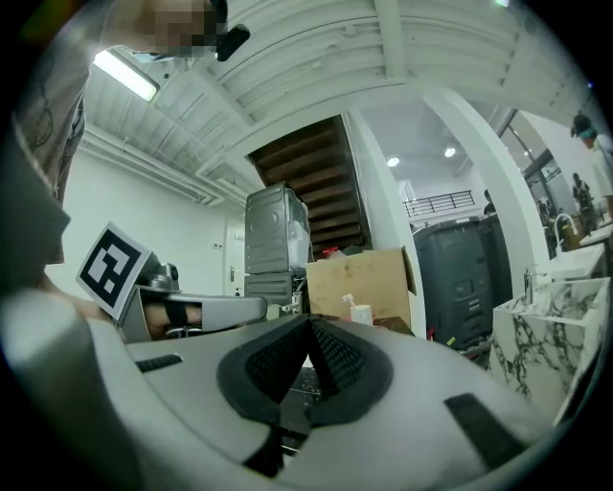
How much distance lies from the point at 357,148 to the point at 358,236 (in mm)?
1438

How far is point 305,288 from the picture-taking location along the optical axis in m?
1.171

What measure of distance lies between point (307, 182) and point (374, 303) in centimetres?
173.5

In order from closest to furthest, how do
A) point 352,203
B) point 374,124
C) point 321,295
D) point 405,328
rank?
point 405,328
point 321,295
point 352,203
point 374,124

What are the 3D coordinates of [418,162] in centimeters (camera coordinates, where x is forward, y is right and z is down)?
(396.3, 389.4, -286.9)

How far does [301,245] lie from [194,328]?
3.790 ft

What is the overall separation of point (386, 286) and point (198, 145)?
253.4cm

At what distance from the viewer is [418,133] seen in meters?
2.920

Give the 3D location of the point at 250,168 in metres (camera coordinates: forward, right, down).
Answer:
(1.793, -0.791, -1.046)

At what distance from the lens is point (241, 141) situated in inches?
53.23

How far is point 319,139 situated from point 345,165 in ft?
1.557

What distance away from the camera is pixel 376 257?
0.664m

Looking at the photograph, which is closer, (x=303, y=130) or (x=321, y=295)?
(x=321, y=295)

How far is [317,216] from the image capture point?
2300 millimetres

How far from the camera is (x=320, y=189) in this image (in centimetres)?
204.7

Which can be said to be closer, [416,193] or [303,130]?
[303,130]

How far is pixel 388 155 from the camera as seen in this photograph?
408.5 centimetres

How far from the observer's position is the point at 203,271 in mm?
2166

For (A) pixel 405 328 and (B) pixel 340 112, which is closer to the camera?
(A) pixel 405 328

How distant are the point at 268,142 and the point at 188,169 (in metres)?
1.489

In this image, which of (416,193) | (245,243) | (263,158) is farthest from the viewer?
(416,193)

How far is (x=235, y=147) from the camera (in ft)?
4.618

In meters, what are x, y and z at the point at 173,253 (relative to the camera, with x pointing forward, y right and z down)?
(1.755, -2.060, 0.150)
